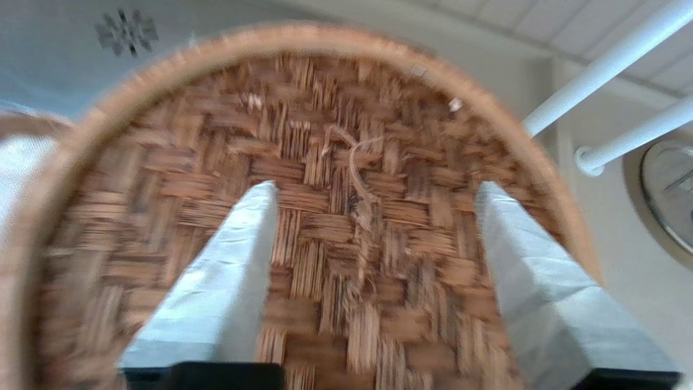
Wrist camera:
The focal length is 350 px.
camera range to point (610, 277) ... 0.574 m
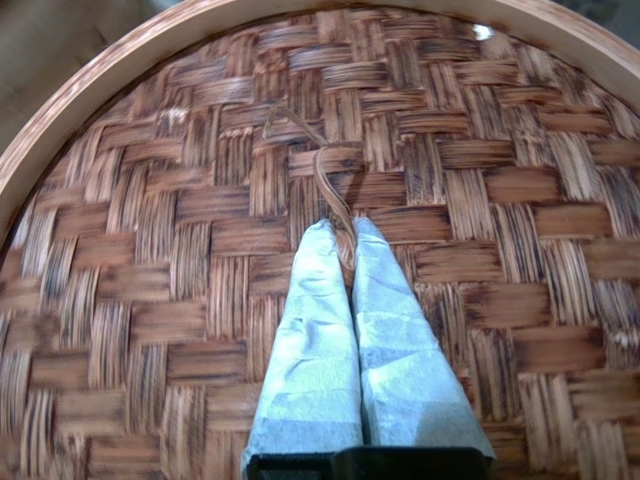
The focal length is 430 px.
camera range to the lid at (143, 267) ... 0.155 m
